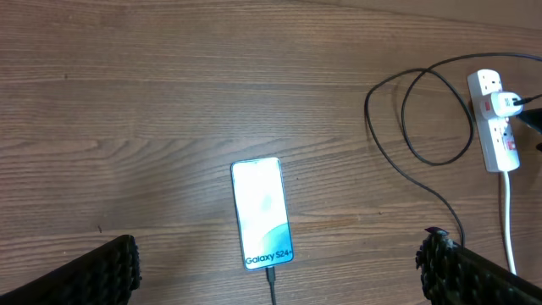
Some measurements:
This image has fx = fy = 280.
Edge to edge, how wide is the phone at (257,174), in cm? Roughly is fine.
7 cm
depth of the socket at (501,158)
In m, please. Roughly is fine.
0.53 m
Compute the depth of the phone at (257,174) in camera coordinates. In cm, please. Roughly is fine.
42 cm
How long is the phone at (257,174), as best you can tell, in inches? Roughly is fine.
6 in
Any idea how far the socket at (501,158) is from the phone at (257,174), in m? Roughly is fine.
0.48 m
